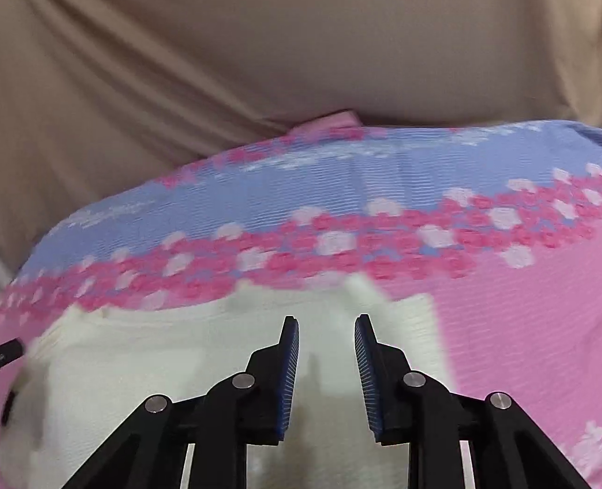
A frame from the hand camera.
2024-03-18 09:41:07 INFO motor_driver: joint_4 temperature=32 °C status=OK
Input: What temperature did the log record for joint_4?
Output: The log recorded 32 °C for joint_4.
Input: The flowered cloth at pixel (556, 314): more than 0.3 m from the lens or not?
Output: No
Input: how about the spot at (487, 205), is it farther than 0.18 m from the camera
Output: Yes
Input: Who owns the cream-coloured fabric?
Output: I can't tell from the photo who owns it.
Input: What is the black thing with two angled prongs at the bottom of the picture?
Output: It looks like a robot gripper with two black fingers.
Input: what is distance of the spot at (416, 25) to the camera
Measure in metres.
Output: 0.338
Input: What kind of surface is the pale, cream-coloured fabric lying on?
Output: It is lying on a pink and blue cloth with a floral pattern.
